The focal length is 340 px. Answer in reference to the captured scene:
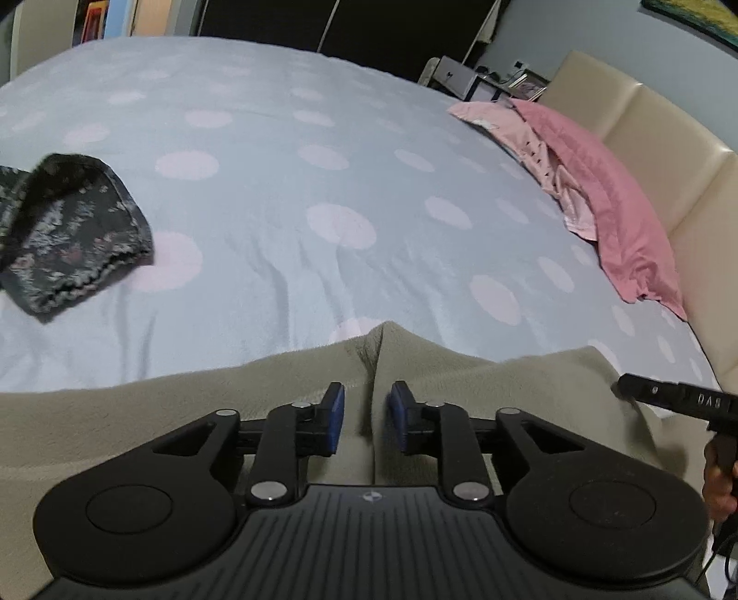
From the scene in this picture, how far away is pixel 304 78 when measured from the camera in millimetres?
672

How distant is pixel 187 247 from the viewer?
0.787 feet

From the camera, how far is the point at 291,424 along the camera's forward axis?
0.089m

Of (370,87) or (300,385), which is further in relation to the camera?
(370,87)

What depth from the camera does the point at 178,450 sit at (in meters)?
0.075

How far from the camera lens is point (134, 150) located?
29.5 centimetres

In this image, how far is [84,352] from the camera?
156mm

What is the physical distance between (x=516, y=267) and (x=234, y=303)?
352 millimetres

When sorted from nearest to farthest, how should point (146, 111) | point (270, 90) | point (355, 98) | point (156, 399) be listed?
point (156, 399), point (146, 111), point (270, 90), point (355, 98)

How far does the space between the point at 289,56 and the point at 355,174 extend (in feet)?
2.473

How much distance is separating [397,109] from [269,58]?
400 mm

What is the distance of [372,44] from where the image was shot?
163.3 centimetres

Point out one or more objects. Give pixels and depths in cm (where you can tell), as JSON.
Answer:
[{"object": "dark floral garment", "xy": [70, 230]}, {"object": "paler pink garment", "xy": [521, 137], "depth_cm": 84.1}, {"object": "beige fleece garment", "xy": [137, 429], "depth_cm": 12.7}, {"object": "cream padded headboard", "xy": [656, 137]}, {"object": "deeper pink cloth", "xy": [617, 203], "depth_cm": 60.4}]

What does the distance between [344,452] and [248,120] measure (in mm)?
460

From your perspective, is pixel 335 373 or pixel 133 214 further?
pixel 133 214

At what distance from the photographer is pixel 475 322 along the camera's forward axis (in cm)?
31.5

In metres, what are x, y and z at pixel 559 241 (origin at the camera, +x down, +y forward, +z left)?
(-0.123, 0.561, -0.351)

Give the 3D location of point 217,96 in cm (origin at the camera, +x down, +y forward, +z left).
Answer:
(-35.4, 45.3, 25.7)
